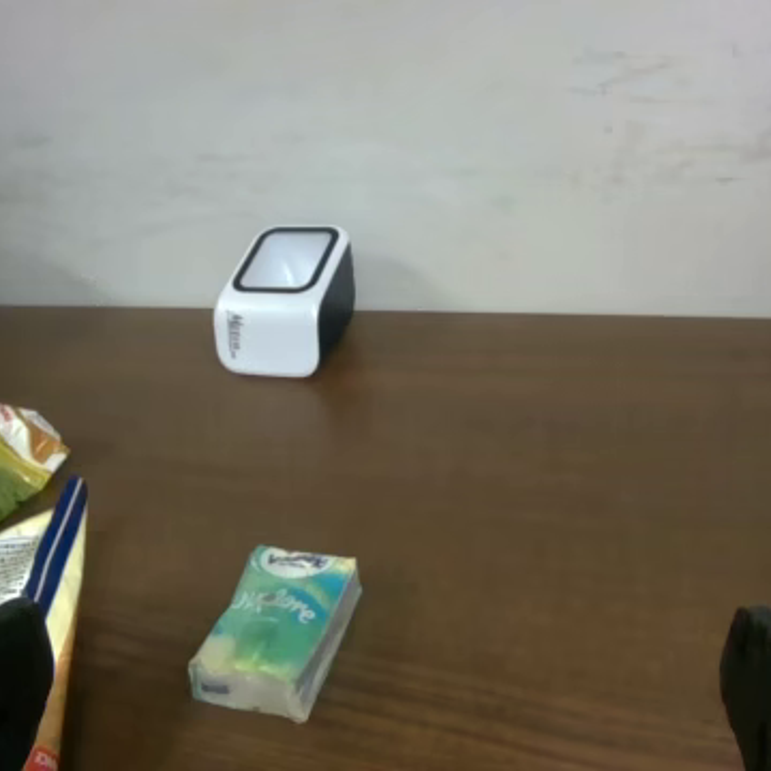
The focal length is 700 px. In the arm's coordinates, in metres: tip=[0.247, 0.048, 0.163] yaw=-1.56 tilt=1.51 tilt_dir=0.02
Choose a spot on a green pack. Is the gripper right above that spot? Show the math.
Green pack: pixel (275, 628)
Going straight down, the gripper lands: below the picture
Gap right in the picture ~ -0.060 m
Gap up in the picture ~ 0.139 m
Picture right, in the arm's axes = (cos(yaw), sin(yaw)) = (cos(-1.56), sin(-1.56)) = (0.011, -1.000)
Picture up, in the arm's axes = (-sin(yaw), cos(yaw)) = (1.000, 0.011)
Move = gap right * picture right + gap up * picture up = -0.060 * (0.011, -1.000) + 0.139 * (1.000, 0.011) = (0.138, 0.062) m
Goal = tip + move = (0.247, 0.048) + (0.138, 0.062) = (0.385, 0.110) m
Distance to move = sqrt(0.138**2 + 0.062**2) = 0.151 m
Lined up (within 0.02 m)? 0.151 >= 0.02, so no
